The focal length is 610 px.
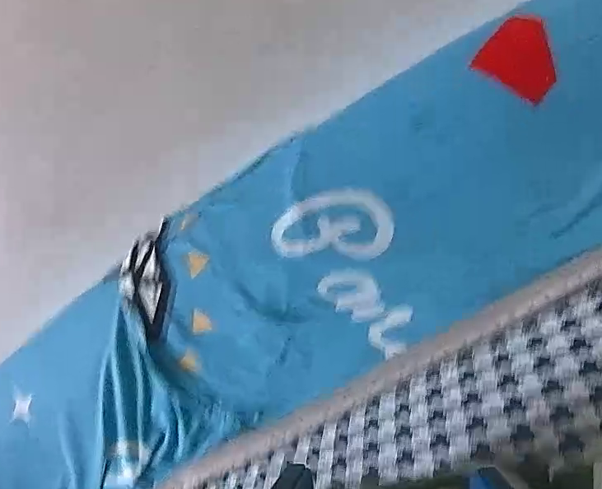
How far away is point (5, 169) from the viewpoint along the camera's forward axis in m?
0.542

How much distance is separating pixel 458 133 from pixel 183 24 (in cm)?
24.3

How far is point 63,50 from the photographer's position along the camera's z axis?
497 mm

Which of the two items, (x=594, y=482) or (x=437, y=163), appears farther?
(x=437, y=163)

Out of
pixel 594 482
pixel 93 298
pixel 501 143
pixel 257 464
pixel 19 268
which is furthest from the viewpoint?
pixel 19 268

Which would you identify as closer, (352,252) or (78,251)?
(352,252)

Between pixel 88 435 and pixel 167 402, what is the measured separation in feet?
0.336

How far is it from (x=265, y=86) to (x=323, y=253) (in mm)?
152

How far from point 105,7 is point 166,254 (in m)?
0.220

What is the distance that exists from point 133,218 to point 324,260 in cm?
20.4

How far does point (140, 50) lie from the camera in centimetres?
49.1

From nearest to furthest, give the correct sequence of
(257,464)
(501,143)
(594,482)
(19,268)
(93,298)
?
(594,482) < (501,143) < (257,464) < (93,298) < (19,268)

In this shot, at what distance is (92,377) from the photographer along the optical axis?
50.7cm

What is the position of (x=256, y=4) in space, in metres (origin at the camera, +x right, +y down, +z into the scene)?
(-0.040, -0.192, 0.466)

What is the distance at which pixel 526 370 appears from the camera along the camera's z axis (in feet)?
1.100

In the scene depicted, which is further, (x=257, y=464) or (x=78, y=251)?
(x=78, y=251)

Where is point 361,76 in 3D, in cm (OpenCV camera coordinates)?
(4.4, -13.4, 47.5)

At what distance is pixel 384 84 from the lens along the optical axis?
434mm

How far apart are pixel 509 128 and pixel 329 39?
0.165 metres

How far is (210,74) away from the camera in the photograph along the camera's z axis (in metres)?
0.491

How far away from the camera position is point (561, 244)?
1.263ft

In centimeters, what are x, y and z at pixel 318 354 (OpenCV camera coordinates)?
(1.2, 8.0, 44.7)

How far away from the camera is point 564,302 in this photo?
36.4cm
